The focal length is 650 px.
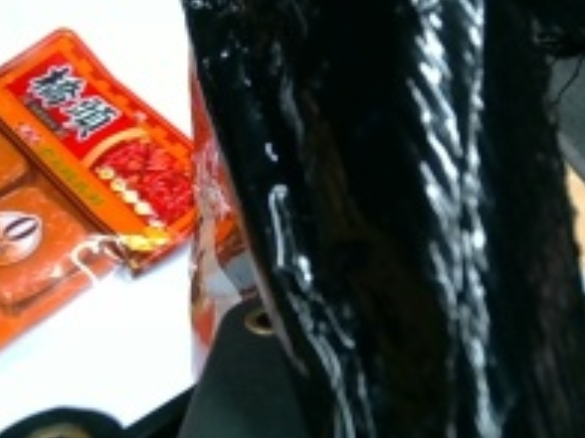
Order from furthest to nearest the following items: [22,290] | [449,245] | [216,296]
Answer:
[22,290] > [216,296] > [449,245]

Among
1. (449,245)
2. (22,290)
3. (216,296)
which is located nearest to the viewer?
(449,245)

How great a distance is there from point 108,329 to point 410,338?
1.106 ft

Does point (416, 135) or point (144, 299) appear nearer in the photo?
point (416, 135)

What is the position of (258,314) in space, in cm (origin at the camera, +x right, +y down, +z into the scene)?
(-0.4, 1.2, 8.2)

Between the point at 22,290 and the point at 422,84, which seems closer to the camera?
the point at 422,84

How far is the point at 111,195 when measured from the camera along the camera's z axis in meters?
0.402

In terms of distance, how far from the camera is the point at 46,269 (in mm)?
360

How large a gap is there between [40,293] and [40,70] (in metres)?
0.173

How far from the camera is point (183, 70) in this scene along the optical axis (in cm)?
48.9

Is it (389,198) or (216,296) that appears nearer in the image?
(389,198)

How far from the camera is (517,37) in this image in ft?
0.182

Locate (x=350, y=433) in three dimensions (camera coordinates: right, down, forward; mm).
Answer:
(5, 18, 57)

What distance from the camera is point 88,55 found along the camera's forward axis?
0.458 meters

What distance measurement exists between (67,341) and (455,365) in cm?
34.1

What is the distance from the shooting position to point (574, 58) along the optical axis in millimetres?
1668

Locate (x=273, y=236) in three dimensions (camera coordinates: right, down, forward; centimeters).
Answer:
(-0.2, 0.2, 6.6)

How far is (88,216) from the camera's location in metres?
0.388

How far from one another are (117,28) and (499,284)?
50.2 centimetres

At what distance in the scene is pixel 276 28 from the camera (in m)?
0.066

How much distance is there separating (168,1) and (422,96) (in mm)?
519

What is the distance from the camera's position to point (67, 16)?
0.501 metres
